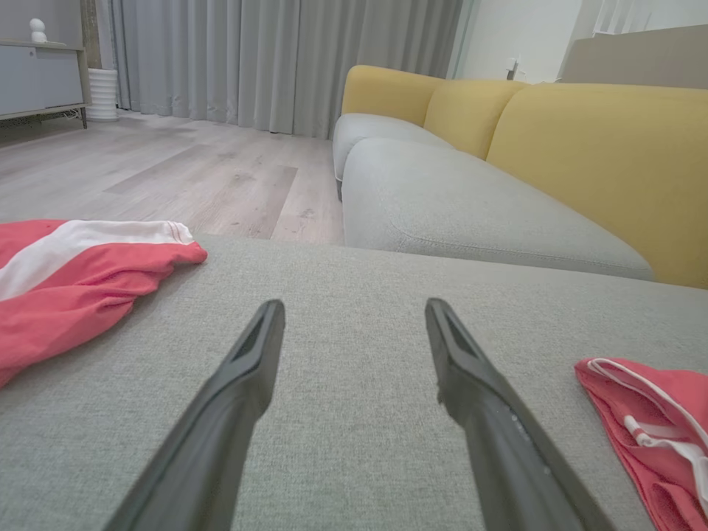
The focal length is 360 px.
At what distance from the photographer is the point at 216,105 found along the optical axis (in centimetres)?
342.4

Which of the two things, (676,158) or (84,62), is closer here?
(676,158)

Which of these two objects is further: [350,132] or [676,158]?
[350,132]

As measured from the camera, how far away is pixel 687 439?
18.4 centimetres

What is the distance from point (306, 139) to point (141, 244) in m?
3.365

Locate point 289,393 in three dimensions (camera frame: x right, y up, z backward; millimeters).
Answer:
(-38, -76, -209)

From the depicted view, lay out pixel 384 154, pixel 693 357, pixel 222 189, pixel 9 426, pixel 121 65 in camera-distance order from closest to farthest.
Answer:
pixel 9 426, pixel 693 357, pixel 384 154, pixel 222 189, pixel 121 65

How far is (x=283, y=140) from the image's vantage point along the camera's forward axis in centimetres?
318.1

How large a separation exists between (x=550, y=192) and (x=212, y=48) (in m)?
3.283

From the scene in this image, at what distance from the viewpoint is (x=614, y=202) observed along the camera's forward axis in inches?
34.33

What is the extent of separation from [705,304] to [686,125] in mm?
503

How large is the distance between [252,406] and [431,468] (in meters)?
0.141

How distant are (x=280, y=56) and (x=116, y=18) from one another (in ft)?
4.640

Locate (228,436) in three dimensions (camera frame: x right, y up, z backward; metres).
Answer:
(-0.024, -0.032, -0.066)

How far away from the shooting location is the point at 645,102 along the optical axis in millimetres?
859

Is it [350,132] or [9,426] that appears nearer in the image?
[9,426]

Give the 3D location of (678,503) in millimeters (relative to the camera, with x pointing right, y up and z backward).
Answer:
(165, -121, -169)

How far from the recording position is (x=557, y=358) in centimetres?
27.4

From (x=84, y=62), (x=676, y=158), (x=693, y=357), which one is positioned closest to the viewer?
(x=693, y=357)

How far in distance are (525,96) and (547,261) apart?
1.058 m

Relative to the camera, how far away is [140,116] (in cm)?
317.3

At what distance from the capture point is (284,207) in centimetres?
163.7

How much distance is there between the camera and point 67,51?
213.9 centimetres
